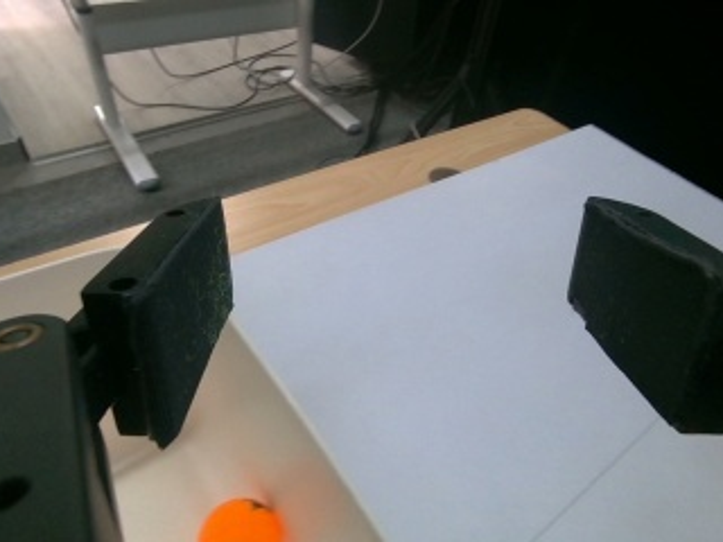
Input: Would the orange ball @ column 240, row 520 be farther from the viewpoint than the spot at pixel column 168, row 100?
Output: no
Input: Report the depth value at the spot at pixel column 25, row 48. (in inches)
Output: 84.1 in
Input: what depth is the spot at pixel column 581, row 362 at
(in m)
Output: 0.380 m
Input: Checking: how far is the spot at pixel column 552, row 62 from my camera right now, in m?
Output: 1.497 m
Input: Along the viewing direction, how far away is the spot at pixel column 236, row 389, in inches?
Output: 8.7 in
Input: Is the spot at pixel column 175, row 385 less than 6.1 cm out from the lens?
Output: no
